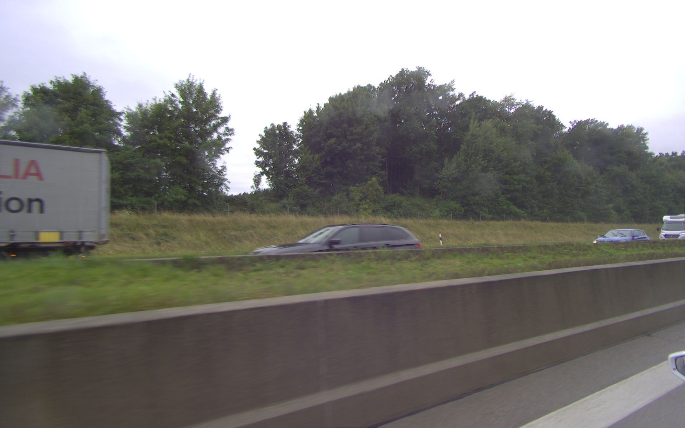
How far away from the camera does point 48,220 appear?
1130cm

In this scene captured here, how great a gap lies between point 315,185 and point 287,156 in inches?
213

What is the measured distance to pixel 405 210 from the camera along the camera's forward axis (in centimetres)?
4938

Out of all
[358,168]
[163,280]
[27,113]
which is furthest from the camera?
[358,168]

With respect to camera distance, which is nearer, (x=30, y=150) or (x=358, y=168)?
(x=30, y=150)

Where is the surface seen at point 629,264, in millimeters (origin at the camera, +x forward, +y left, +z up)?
(5021, -4068, -663)

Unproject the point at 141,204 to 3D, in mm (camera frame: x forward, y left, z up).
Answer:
(12630, 7334, 430)

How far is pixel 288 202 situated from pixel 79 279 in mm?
38206

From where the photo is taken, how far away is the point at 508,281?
11.8 feet

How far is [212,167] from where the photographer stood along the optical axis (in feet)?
131

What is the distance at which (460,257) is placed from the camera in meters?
6.00

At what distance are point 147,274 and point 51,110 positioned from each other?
3631cm

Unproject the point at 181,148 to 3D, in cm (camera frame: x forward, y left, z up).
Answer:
(3417, 1594, 637)

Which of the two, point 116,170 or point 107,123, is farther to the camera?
point 107,123

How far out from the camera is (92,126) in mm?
30475

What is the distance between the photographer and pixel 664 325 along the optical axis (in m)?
4.97

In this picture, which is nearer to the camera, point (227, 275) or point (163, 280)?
point (163, 280)

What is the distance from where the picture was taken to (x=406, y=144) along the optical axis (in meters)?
59.0

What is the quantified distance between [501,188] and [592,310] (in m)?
60.7

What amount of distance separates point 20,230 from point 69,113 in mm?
25868

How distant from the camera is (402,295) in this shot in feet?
9.56

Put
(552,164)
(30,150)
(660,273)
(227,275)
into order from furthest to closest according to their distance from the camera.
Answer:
(552,164) → (30,150) → (660,273) → (227,275)

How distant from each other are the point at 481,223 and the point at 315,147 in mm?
25108
